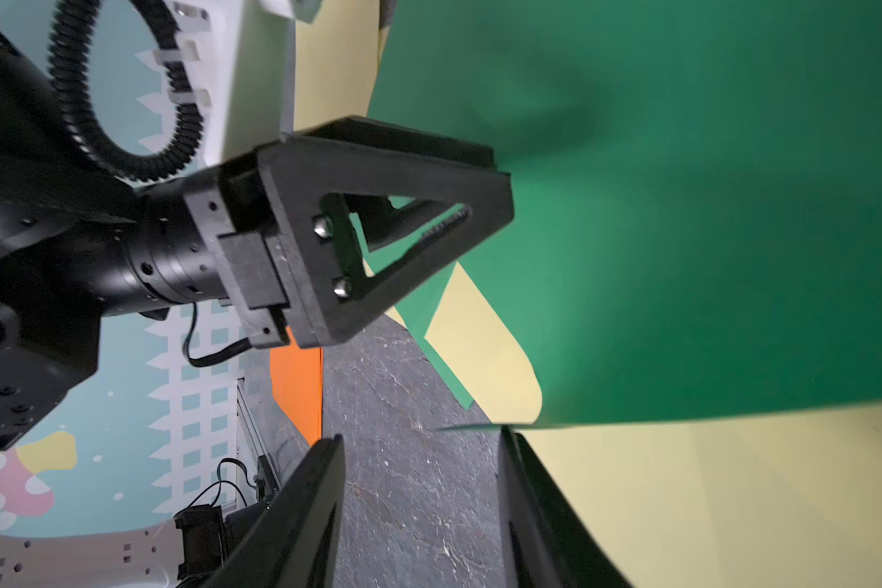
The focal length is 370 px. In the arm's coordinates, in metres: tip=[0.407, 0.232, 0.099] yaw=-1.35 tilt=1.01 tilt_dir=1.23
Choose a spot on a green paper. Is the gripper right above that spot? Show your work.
Green paper: pixel (703, 99)
Where the gripper would land: (592, 396)
Offset right in the image ≈ 0.038 m
Offset up in the image ≈ 0.099 m
Image right, in the arm's axes = (cos(yaw), sin(yaw)) = (cos(-1.35), sin(-1.35)) = (0.219, -0.976)
Image up, in the arm's axes = (-sin(yaw), cos(yaw)) = (0.976, 0.219)
Move = offset right · image right + offset up · image up = 0.038 · (0.219, -0.976) + 0.099 · (0.976, 0.219) = (0.105, -0.015) m
Goal = tip + move = (0.407, 0.232) + (0.105, -0.015) = (0.512, 0.217) m
Distance to move = √(0.105² + (-0.015)²) = 0.106 m
Lined up (within 0.02 m)? 0.106 ≥ 0.02, so no
